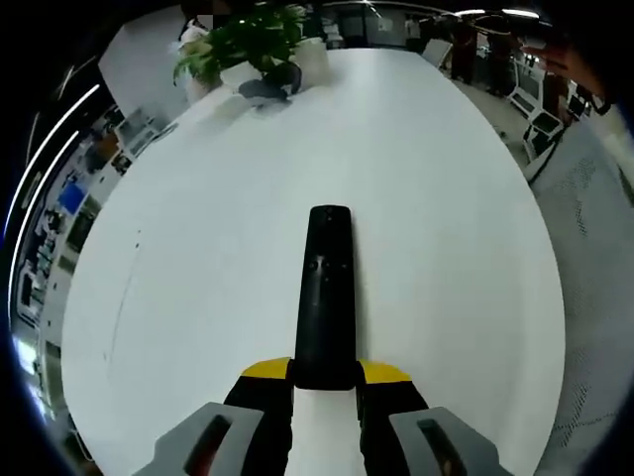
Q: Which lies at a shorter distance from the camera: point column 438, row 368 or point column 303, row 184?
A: point column 438, row 368
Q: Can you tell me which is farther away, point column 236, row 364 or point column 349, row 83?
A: point column 349, row 83
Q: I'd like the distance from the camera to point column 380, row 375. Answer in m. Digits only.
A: 0.084
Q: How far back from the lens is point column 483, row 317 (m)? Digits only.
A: 0.135
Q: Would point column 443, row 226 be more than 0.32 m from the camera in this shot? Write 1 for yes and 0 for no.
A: 0
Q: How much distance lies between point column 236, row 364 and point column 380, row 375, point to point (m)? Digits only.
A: 0.128
